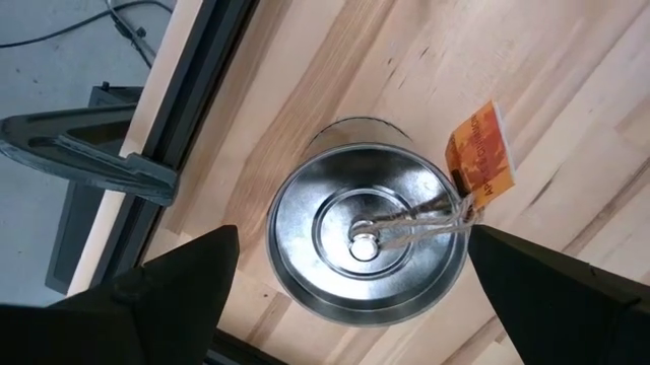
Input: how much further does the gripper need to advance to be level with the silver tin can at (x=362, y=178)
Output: around 1.4 cm
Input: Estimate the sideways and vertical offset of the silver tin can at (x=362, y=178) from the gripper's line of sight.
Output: 0.2 cm to the right; 1.8 cm up
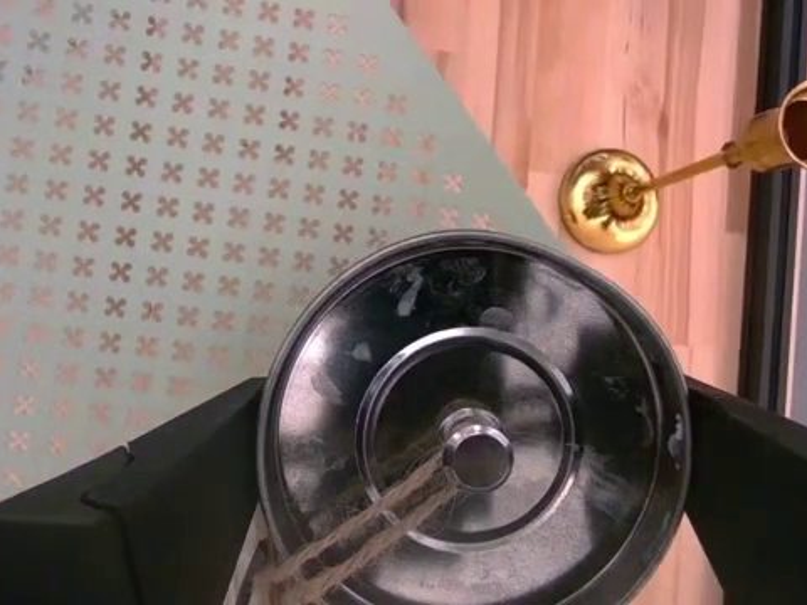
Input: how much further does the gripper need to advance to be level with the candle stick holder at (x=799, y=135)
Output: around 12.4 cm
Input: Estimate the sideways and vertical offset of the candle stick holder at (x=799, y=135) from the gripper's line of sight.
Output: 13.8 cm to the right; 4.5 cm up
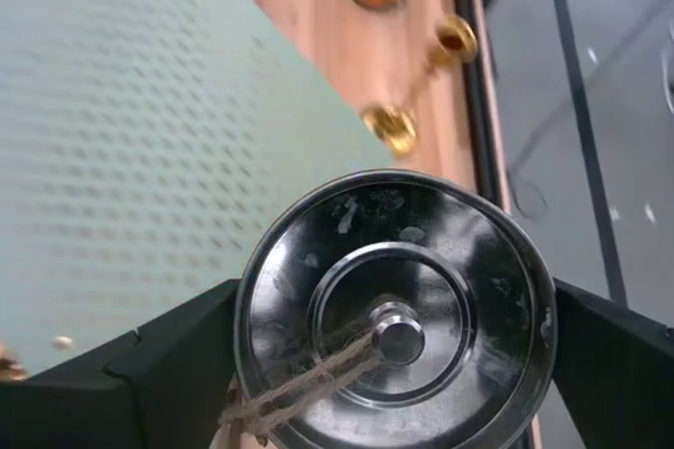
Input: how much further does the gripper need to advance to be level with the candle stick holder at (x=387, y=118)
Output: around 35.8 cm
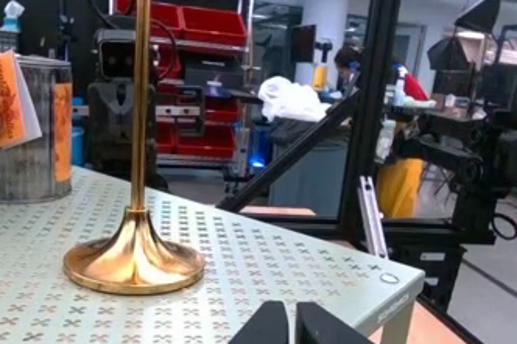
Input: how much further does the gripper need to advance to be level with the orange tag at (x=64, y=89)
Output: around 25.6 cm
